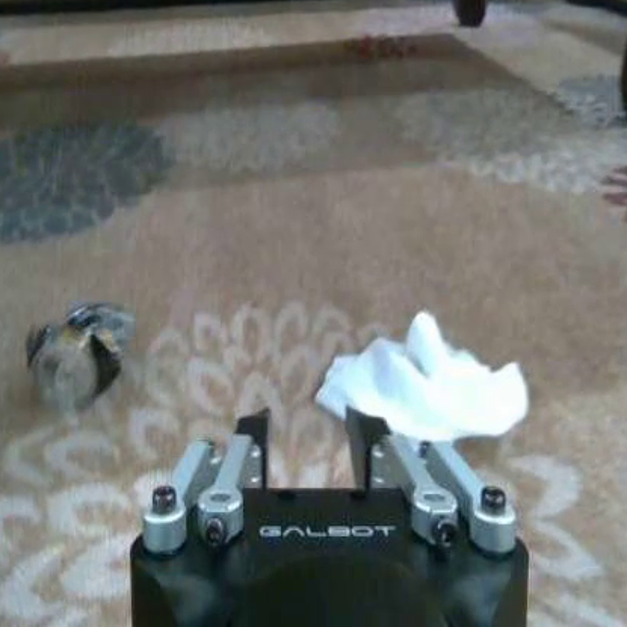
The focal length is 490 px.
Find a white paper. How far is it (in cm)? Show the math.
Position in the image: (429, 389)
Opposite edges: (348, 355), (528, 405)
Span in pixels = √((528 - 348)² + (405 - 355)²) = 187 px
Physical span ≈ 14.6 cm
Distance from the camera = focal length × physical span / span in pixels = 490 × 14.6 / 187 = 38.3 cm
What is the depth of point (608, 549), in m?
0.329
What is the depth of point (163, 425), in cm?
41.0
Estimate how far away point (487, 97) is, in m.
0.975
